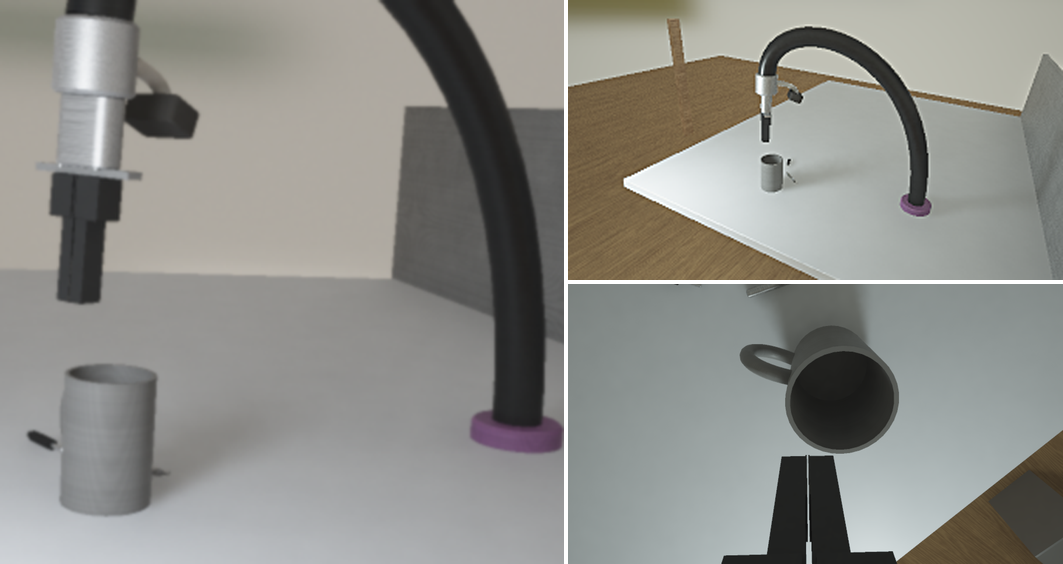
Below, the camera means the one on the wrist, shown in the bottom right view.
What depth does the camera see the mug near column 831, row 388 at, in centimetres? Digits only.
28.8

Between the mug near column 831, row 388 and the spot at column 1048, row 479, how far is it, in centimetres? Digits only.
148.6

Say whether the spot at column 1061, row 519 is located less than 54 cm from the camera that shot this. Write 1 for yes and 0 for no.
0

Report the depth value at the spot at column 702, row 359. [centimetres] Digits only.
27.9

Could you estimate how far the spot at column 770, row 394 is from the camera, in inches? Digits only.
11.5

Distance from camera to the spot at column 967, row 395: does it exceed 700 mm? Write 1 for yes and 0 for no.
0

